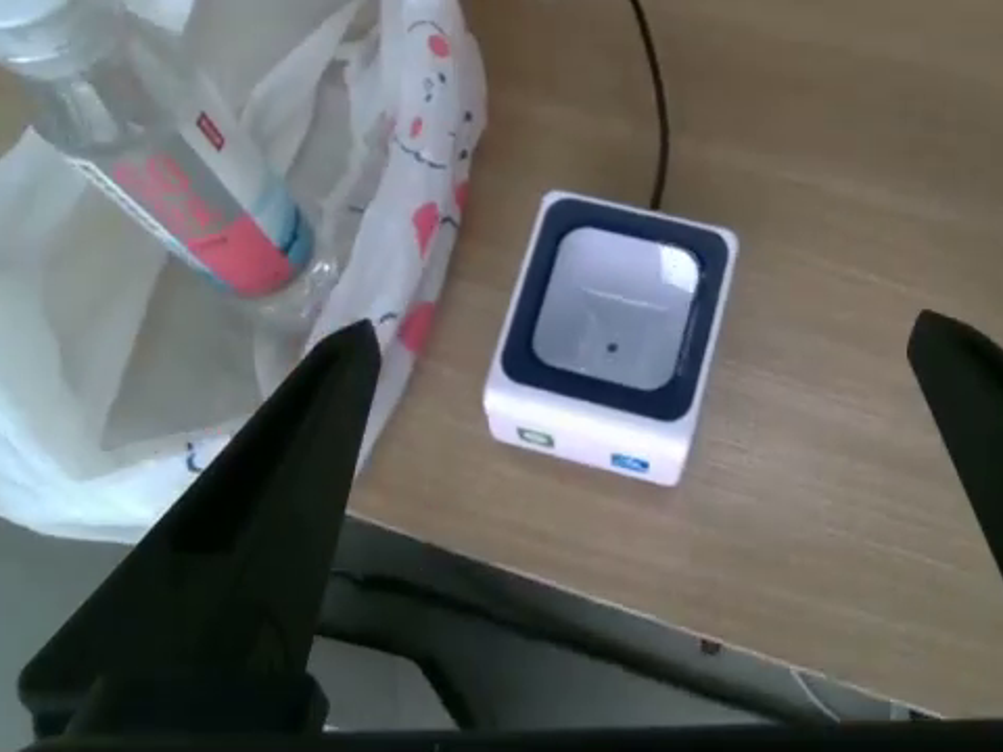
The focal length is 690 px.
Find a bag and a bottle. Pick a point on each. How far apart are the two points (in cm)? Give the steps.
Bag: pixel (113, 364), depth ≈ 34.0 cm
Bottle: pixel (132, 113), depth ≈ 22.4 cm
Offset in the image plane ≈ 11.9 cm
Depth offset = 34.0 − 22.4 = 11.6 cm
Total distance = √(offset in the image plane² + depth offset²) = √(11.9² + 11.6²) = 16.6 cm
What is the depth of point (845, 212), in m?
0.393
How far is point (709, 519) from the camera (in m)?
0.331
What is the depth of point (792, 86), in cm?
42.8
